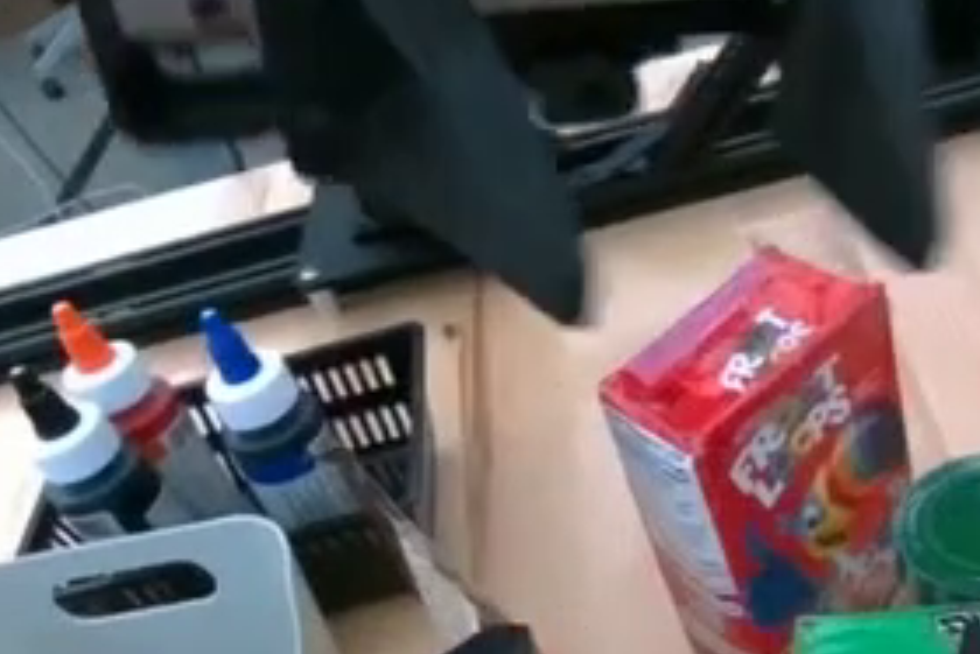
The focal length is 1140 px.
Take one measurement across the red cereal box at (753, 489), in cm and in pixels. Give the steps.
Physical size ≈ 8.1 cm
Edge pixels: (650, 528), (902, 434)
Size in the image = √((902 - 650)² + (528 - 434)²) = 269 px
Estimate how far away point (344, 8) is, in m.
0.176
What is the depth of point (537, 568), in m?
0.425
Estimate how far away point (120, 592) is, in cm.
37.4
